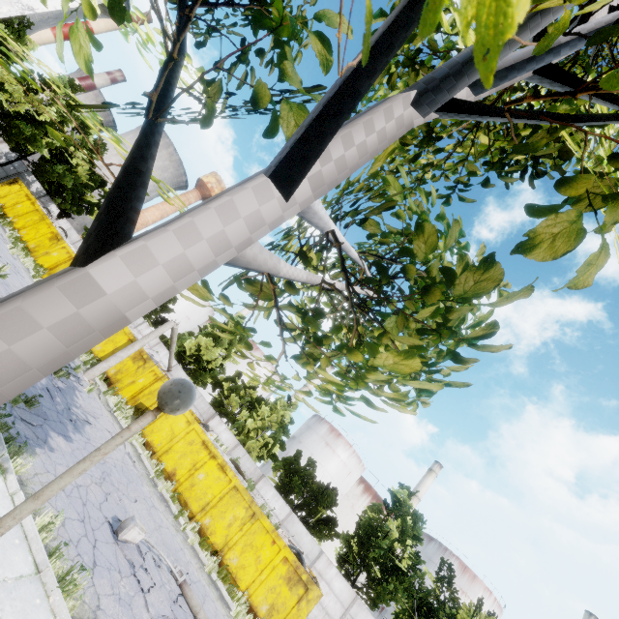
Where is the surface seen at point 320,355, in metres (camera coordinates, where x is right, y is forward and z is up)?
(0.09, 2.52, -0.37)

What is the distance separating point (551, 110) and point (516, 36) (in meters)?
2.49

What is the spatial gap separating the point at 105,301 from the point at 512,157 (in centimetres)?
382

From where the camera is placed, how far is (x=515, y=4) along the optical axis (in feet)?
1.20

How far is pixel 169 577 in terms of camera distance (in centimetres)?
875

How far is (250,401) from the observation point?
31172mm

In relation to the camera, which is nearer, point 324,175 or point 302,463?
point 324,175

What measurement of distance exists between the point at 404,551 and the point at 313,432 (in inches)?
1307

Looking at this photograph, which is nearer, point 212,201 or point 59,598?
point 212,201

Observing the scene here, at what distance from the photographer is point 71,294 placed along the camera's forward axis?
87cm

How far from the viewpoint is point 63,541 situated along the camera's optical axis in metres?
6.02

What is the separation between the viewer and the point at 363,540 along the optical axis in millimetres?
20422

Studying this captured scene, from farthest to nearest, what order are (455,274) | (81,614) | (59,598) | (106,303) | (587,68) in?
(81,614) > (59,598) > (587,68) > (455,274) > (106,303)

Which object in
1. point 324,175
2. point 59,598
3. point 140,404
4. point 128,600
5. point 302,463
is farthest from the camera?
point 302,463

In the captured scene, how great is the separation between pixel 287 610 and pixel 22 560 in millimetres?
11744

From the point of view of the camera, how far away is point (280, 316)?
1895 mm

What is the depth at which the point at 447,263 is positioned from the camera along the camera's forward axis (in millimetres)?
3086

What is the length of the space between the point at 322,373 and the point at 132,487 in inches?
477

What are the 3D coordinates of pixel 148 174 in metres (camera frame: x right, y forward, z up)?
(-0.63, 1.20, 0.52)

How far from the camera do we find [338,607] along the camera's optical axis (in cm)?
1794

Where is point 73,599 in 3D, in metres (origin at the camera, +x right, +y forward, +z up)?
(-3.81, 4.99, -4.67)

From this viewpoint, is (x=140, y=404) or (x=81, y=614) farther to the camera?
(x=140, y=404)

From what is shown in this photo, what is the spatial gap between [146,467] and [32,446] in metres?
7.71
